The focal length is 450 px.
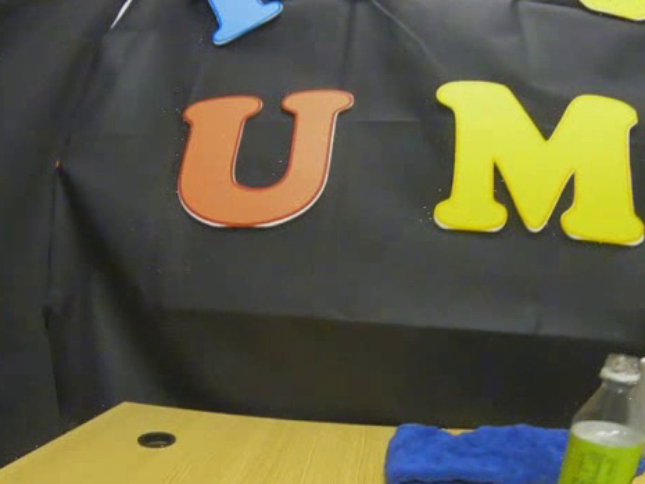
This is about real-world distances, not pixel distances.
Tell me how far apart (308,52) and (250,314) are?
60.2 cm

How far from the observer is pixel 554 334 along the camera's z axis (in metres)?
0.582

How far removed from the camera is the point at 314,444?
0.525m

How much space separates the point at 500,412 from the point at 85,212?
0.850 meters

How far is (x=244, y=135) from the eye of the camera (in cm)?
80.1

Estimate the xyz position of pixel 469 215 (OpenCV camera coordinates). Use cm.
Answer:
(22.4, -5.4, 66.2)

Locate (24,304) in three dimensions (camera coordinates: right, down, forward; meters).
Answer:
(-0.574, 0.092, 0.710)

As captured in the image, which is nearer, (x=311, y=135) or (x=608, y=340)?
(x=608, y=340)

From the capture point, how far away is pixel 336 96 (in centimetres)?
79.1

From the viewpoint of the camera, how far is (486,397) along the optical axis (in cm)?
59.2

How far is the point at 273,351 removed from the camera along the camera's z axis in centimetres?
67.3

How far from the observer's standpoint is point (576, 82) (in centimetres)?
67.8

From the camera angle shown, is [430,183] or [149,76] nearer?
[430,183]

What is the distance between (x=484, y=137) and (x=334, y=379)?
0.507m

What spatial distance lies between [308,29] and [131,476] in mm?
949

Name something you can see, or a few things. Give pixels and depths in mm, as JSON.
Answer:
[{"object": "bottle", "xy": [592, 472], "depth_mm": 217}]

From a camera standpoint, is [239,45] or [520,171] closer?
[520,171]

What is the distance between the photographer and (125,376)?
72.8cm
